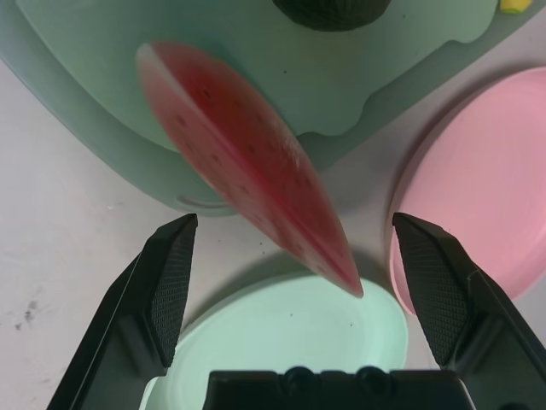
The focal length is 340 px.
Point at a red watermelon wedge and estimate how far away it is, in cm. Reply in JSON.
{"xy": [223, 125], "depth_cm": 11.2}
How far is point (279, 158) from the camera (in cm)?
12.9
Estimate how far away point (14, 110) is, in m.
0.140
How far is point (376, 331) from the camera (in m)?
0.250
